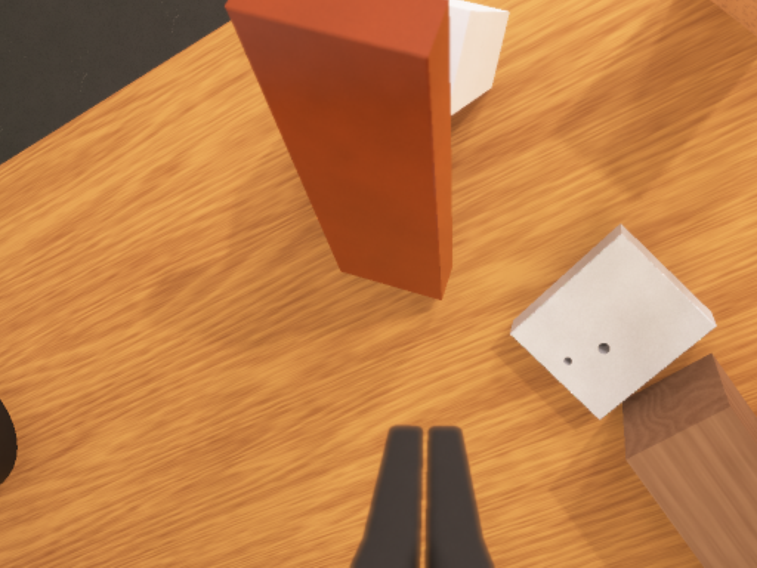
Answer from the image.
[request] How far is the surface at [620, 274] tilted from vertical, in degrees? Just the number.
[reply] 90
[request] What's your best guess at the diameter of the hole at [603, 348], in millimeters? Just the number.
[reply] 6
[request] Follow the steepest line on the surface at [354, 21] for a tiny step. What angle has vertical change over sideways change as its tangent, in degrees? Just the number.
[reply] 40
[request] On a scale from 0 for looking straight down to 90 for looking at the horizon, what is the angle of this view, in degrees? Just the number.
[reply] 26
